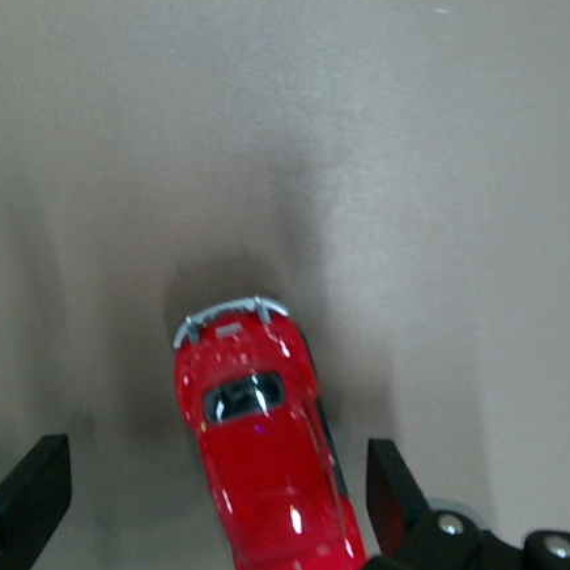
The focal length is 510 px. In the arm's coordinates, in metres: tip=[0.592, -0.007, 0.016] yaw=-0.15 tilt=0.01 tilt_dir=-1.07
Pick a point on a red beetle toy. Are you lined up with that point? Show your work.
Red beetle toy: at (267, 468)
Spot straight below the gripper: (223, 451)
Error right in the image ≈ 0.014 m
Error up in the image ≈ 0.002 m
Image right, in the arm's axes = (cos(yaw), sin(yaw)) = (cos(-0.15), sin(-0.15)) = (0.989, -0.149)
Image up, in the arm's axes = (-sin(yaw), cos(yaw)) = (0.149, 0.989)
Move = error right * image right + error up * image up = 0.014 * (0.989, -0.149) + 0.002 * (0.149, 0.989) = (0.014, 0.000) m
Goal = tip + move = (0.592, -0.007) + (0.014, 0.000) = (0.606, -0.007) m
Distance to move = sqrt(0.014^2 + 0.000^2) = 0.014 m
Lined up (within 0.02 m)? 0.014 < 0.02, so yes
